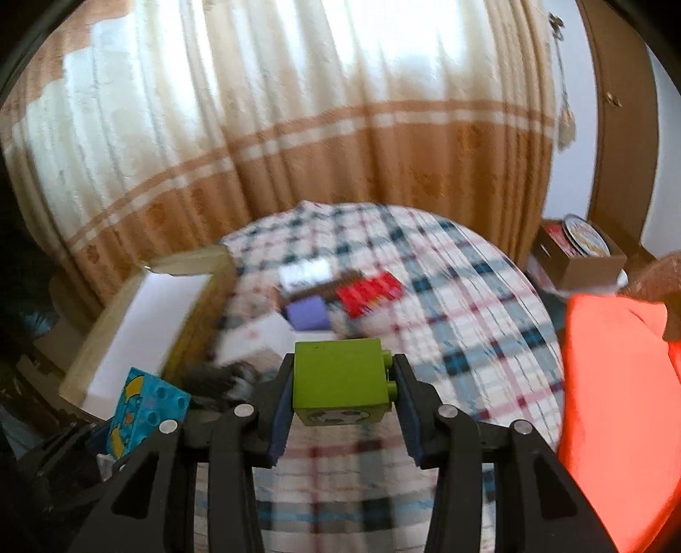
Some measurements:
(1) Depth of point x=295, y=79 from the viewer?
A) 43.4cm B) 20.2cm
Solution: A) 43.4cm
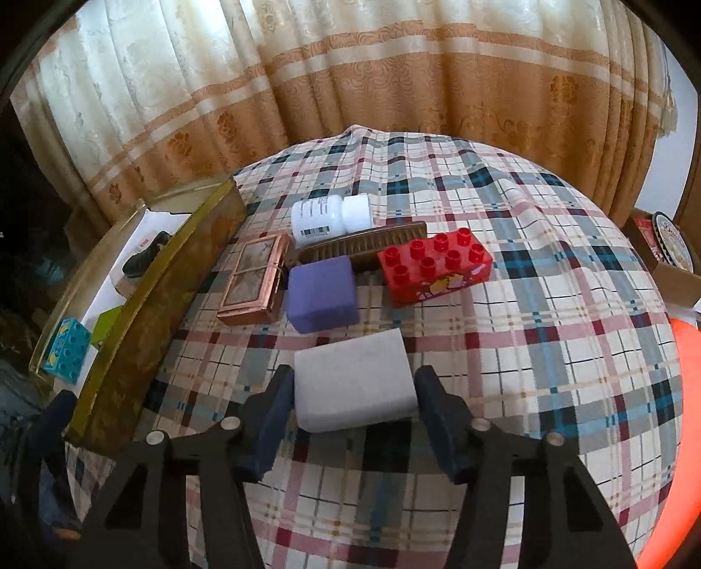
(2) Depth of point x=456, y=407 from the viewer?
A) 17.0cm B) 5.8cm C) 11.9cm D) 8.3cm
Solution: D) 8.3cm
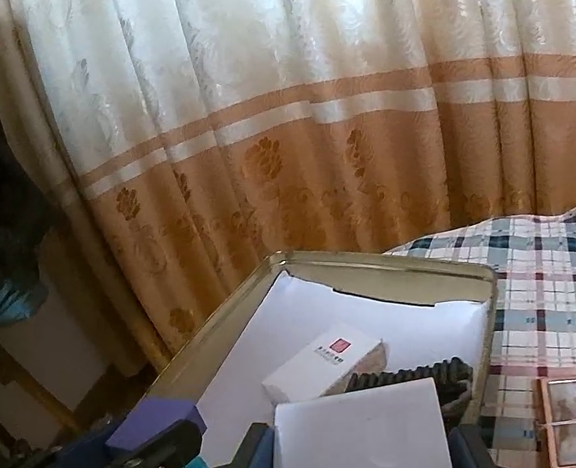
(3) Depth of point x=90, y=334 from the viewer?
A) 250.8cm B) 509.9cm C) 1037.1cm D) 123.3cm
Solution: D) 123.3cm
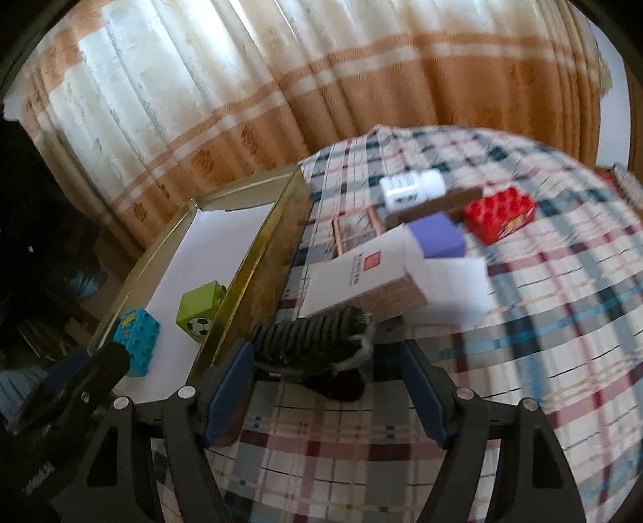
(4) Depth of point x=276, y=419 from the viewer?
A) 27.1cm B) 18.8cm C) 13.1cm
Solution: C) 13.1cm
